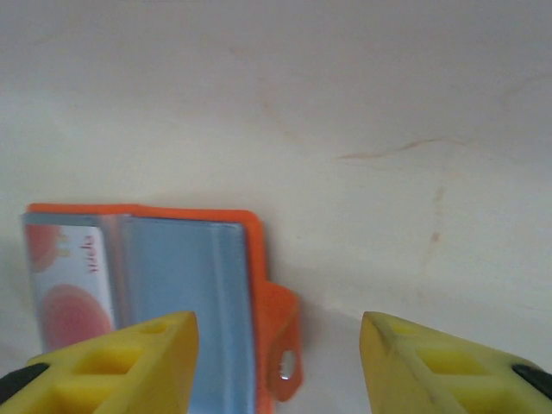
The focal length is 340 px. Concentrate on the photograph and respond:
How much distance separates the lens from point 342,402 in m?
0.147

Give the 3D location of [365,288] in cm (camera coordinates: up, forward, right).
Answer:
(-3.2, 13.4, 3.6)

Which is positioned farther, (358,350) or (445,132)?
(358,350)

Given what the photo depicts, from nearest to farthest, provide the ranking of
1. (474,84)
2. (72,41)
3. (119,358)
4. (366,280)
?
(119,358) → (474,84) → (366,280) → (72,41)

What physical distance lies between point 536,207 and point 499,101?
37mm

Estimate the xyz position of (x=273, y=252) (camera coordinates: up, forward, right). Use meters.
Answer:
(-0.019, 0.145, 0.000)

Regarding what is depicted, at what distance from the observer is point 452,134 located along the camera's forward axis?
0.377 feet

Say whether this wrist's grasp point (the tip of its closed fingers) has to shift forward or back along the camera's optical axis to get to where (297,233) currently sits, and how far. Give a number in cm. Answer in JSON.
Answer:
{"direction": "forward", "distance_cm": 4.6}

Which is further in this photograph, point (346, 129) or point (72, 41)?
point (72, 41)

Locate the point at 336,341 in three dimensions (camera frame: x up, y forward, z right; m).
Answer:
(-0.057, 0.142, 0.026)

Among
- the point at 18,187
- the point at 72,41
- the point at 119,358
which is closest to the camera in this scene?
the point at 119,358

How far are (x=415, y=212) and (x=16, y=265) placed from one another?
22.6 centimetres

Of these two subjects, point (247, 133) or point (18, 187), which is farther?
point (18, 187)

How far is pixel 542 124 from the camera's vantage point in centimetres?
10.6

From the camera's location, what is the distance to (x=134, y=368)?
0.207ft

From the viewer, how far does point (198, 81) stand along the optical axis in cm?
14.3

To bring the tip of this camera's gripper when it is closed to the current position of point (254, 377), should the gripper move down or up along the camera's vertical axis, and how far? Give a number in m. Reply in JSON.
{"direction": "down", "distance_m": 0.041}

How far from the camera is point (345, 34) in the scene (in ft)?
0.396

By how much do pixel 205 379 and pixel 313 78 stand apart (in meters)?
0.138

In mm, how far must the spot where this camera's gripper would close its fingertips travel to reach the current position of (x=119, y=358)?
41

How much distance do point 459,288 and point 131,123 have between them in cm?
15.5

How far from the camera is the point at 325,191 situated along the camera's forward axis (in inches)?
5.24

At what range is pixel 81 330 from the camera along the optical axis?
17.9 centimetres

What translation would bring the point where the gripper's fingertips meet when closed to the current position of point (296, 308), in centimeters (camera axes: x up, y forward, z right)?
(-0.5, 3.5, 0.7)

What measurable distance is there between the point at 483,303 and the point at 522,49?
0.085m

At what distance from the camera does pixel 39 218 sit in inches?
6.95

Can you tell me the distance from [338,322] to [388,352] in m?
0.070
